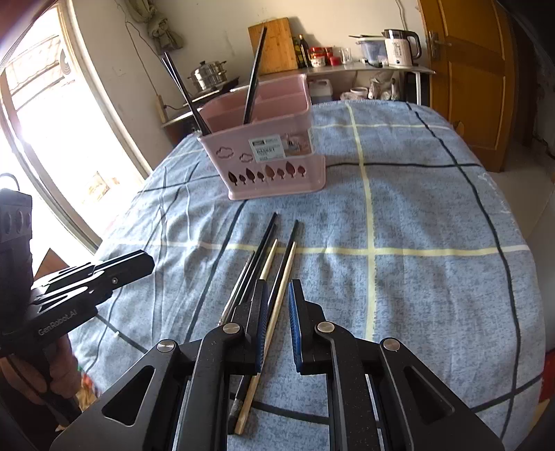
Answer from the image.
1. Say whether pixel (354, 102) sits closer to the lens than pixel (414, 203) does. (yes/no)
no
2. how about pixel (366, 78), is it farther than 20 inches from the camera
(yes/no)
yes
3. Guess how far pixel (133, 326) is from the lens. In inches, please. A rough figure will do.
8
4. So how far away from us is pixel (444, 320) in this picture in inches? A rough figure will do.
5
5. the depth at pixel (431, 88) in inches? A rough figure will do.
31
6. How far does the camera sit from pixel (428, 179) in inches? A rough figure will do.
9
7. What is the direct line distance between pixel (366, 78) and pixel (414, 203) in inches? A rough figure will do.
59
